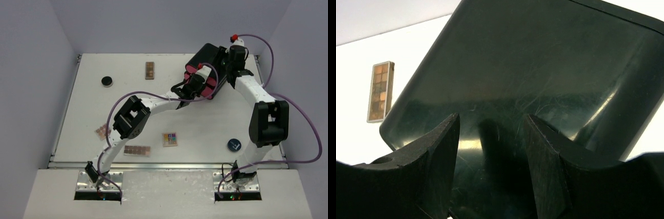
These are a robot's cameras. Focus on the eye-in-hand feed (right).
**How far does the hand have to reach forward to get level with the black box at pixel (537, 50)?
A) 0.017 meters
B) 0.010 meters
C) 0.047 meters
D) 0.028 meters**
C

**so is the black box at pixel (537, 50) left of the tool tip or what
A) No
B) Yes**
A

